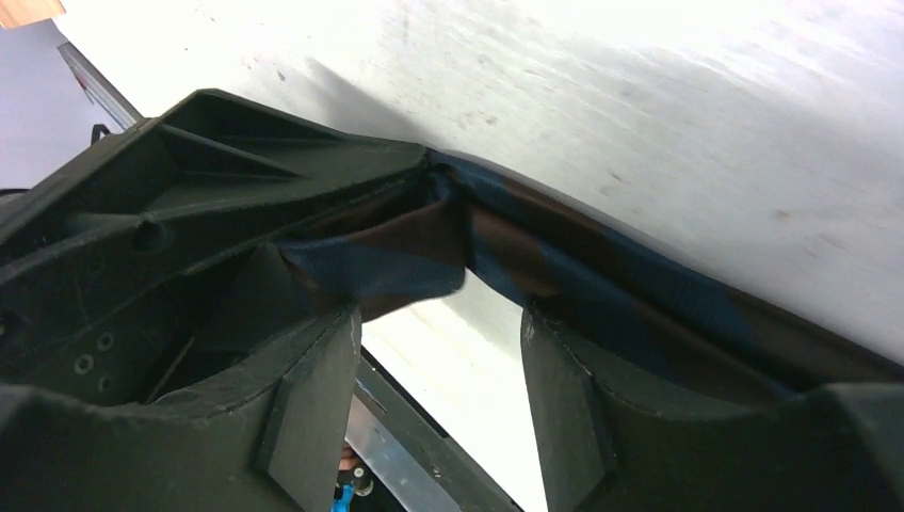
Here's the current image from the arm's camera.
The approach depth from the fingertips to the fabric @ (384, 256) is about 1cm.
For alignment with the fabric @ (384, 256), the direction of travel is left.
